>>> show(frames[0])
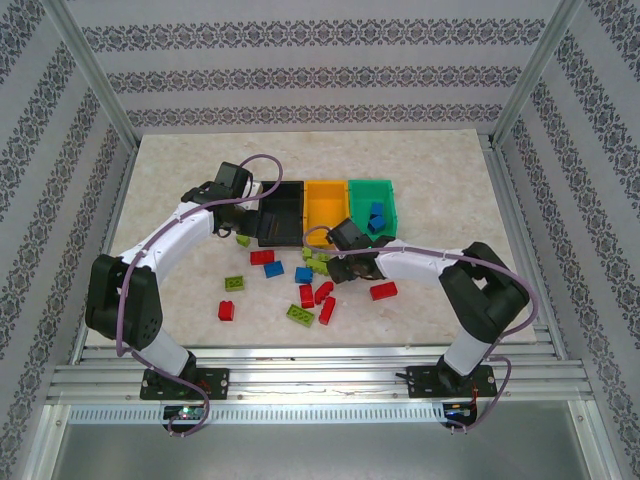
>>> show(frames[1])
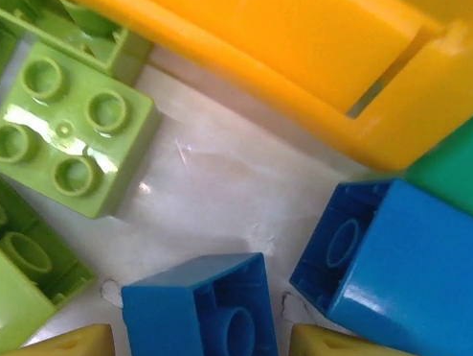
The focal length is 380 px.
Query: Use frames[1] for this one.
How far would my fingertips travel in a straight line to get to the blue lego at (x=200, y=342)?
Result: approximately 23 mm
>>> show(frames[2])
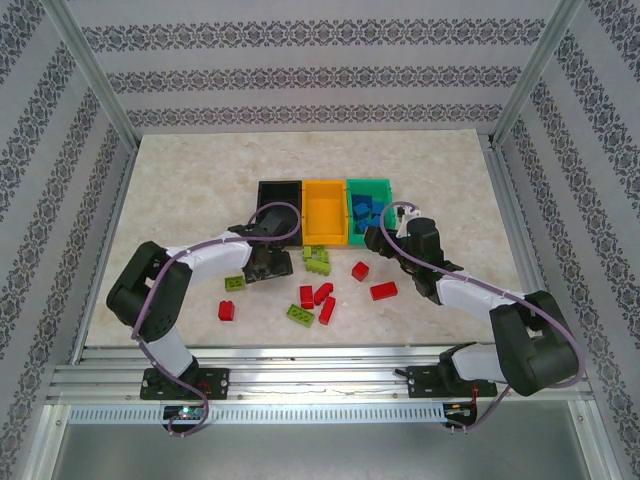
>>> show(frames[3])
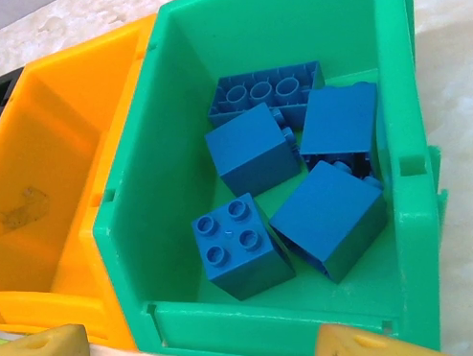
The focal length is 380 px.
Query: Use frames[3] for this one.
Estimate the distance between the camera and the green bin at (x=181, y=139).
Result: approximately 207 mm
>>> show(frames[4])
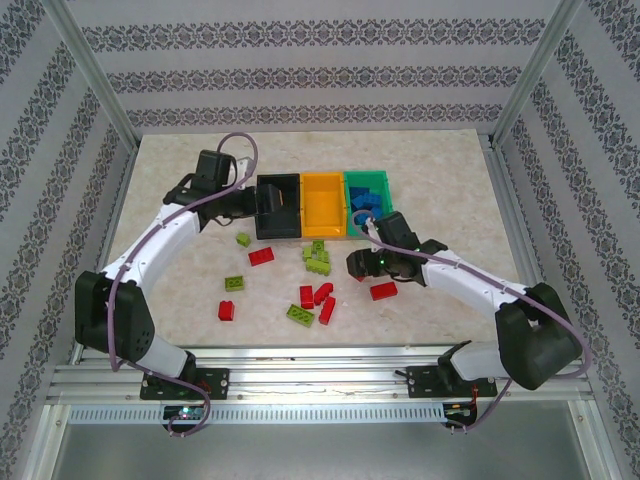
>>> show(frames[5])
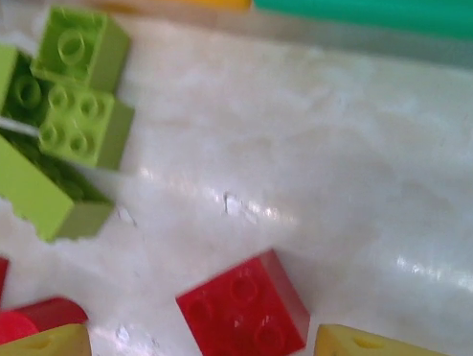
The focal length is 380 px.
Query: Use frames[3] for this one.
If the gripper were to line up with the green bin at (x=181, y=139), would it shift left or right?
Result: left
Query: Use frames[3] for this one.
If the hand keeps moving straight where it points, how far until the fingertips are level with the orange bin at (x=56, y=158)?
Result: approximately 200 mm
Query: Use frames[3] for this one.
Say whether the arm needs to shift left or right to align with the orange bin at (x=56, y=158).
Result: left
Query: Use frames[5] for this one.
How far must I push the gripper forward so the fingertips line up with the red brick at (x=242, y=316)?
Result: approximately 21 mm
